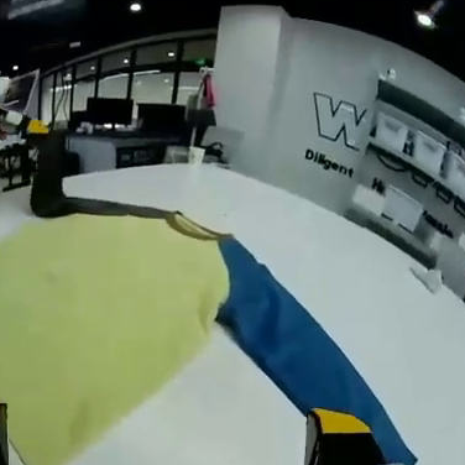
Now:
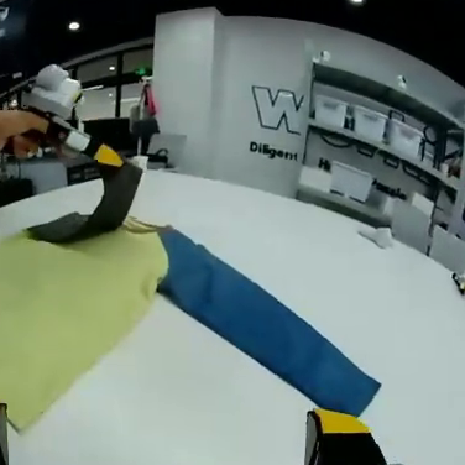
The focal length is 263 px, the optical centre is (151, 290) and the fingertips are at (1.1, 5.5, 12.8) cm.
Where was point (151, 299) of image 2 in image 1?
[208, 329]
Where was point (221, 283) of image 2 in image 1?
[285, 317]
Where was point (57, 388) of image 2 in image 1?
[88, 434]
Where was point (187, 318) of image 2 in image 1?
[245, 360]
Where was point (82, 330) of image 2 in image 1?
[125, 358]
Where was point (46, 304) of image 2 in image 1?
[84, 314]
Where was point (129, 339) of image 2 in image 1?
[179, 379]
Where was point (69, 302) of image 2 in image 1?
[113, 315]
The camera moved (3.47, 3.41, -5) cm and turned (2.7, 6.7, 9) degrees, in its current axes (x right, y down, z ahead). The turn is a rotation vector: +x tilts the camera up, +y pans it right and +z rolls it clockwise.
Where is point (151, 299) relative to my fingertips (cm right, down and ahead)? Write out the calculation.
Match in image 1: (208, 329)
Lens distortion: small
Without the rotation = (208, 329) rotated by (-2.7, -6.7, -9) degrees = (183, 334)
Disparity in y = 334 - 299 = 35 px
Pixels from centre = 334 - 290 = 44 px
Depth = (focal length · move down - pixels from centre · move ahead) / disparity = (263 · 3.41 - 44 · (-5)) / 35 = (896.83 - (-220)) / 35 = 1116.83 / 35 = 31.9 cm
Right of the camera = (x - centre x) · depth / focal length = (151 - 151) · 31.9 / 263 = 0.0 cm
Down from the camera = (y - centre y) · depth / focal length = (299 - 290) · 31.9 / 263 = 1.1 cm
Offset = (right, down, depth) - fingertips = (0.0, 1.1, 31.9) - (1.1, 5.5, 12.8) = (-1.1, -4.4, 19.1) cm
Would the fingertips close on that exact spot? no
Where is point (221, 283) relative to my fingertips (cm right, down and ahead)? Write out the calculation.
Match in image 1: (285, 317)
Lens distortion: too large to triangulate
Depth by eye ≈ 36.1 cm
Right of the camera ≈ 9.9 cm
Down from the camera ≈ -1.0 cm
Offset = (right, down, depth) - fingertips = (9.9, -1.0, 36.1) - (1.1, 5.5, 12.8) = (8.8, -6.5, 23.3) cm
Would the fingertips close on that exact spot? no
